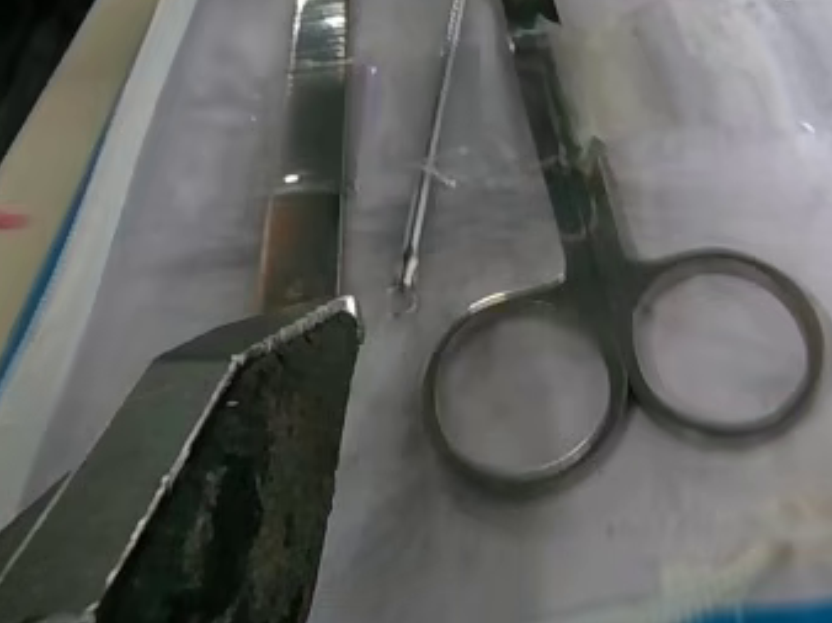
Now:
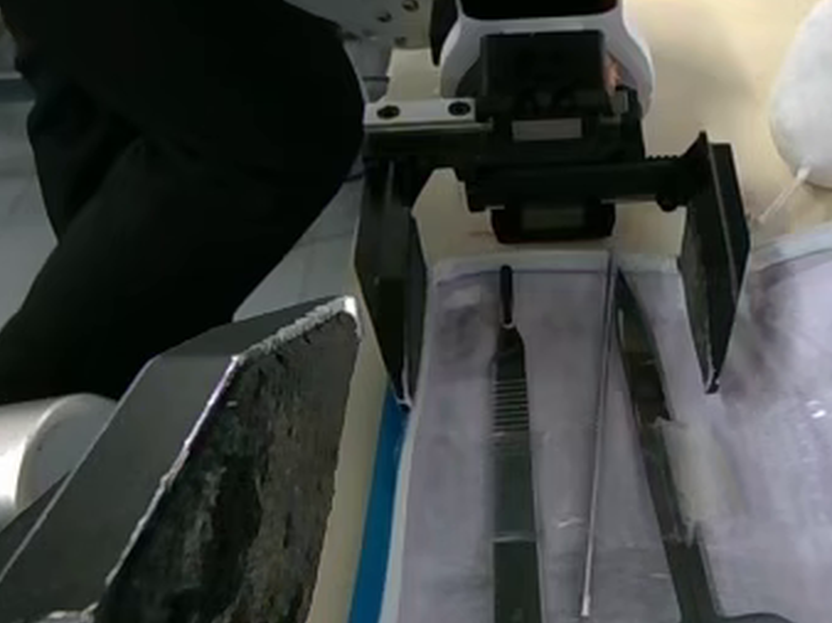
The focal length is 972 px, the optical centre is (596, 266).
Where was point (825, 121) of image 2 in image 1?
out of view
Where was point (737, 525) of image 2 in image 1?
[664, 144]
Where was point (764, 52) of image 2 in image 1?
out of view
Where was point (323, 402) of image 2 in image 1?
on the gripper
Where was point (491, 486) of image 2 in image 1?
[279, 136]
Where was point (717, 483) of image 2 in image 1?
[636, 100]
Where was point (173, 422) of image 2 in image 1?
on the gripper
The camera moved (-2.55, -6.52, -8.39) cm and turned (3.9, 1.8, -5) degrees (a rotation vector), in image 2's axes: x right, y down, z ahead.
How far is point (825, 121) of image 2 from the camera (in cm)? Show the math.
In image 1: out of view, so can't triangulate
Depth ~ 31.4 cm
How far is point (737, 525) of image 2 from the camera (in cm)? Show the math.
In image 1: (664, 144)
Lens distortion: small
Without the rotation = (664, 144) rotated by (-3.9, -1.8, 5) degrees = (640, 216)
Shift in y = 216 - 525 = -309 px
Pixels from centre = 216 - 266 = -50 px
Depth = (focal length * move down - pixels from centre * move ahead) / shift = (972 * (-6.52) - (-50) * (-8.39)) / (-309) = (-6337.44 - 419.5) / (-309) = -6756.94 / (-309) = 21.9 cm
